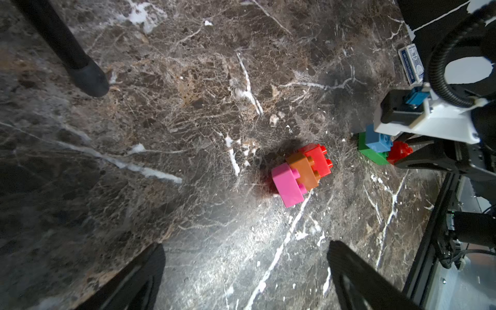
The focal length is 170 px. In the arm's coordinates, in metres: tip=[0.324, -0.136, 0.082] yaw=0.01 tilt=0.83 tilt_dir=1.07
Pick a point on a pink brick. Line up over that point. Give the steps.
Pink brick: pixel (287, 185)
Going straight down, the gripper lands at: (207, 227)
Offset right in the image ≈ 0.067 m
Offset up in the image ≈ 0.033 m
Image right, in the arm's axes = (cos(yaw), sin(yaw)) = (cos(0.01), sin(0.01)) = (1.000, 0.010)
Image up, in the arm's axes = (-sin(yaw), cos(yaw)) = (-0.010, 1.000)
Move = offset right * image right + offset up * image up = 0.067 * (1.000, 0.010) + 0.033 * (-0.010, 1.000) = (0.067, 0.034) m
Goal = tip + move = (0.324, -0.136) + (0.067, 0.034) = (0.391, -0.102) m
Length of the move = sqrt(0.067^2 + 0.034^2) = 0.075 m
Already lined up (within 0.02 m)? 0.075 >= 0.02, so no
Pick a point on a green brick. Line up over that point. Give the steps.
Green brick: pixel (369, 152)
Going straight down, the gripper lands at: (207, 227)
Offset right in the image ≈ 0.262 m
Offset up in the image ≈ 0.086 m
Image right, in the arm's axes = (cos(yaw), sin(yaw)) = (cos(0.01), sin(0.01)) = (1.000, 0.010)
Image up, in the arm's axes = (-sin(yaw), cos(yaw)) = (-0.010, 1.000)
Move = offset right * image right + offset up * image up = 0.262 * (1.000, 0.010) + 0.086 * (-0.010, 1.000) = (0.261, 0.089) m
Goal = tip + move = (0.324, -0.136) + (0.261, 0.089) = (0.585, -0.047) m
Length of the move = sqrt(0.261^2 + 0.089^2) = 0.276 m
Already lined up (within 0.02 m)? 0.276 >= 0.02, so no
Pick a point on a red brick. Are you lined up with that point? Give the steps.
Red brick: pixel (399, 152)
Going straight down, the gripper lands at: (207, 227)
Offset right in the image ≈ 0.300 m
Offset up in the image ≈ 0.085 m
Image right, in the arm's axes = (cos(yaw), sin(yaw)) = (cos(0.01), sin(0.01)) = (1.000, 0.010)
Image up, in the arm's axes = (-sin(yaw), cos(yaw)) = (-0.010, 1.000)
Move = offset right * image right + offset up * image up = 0.300 * (1.000, 0.010) + 0.085 * (-0.010, 1.000) = (0.299, 0.088) m
Goal = tip + move = (0.324, -0.136) + (0.299, 0.088) = (0.623, -0.048) m
Length of the move = sqrt(0.299^2 + 0.088^2) = 0.312 m
Lined up (within 0.02 m)? 0.312 >= 0.02, so no
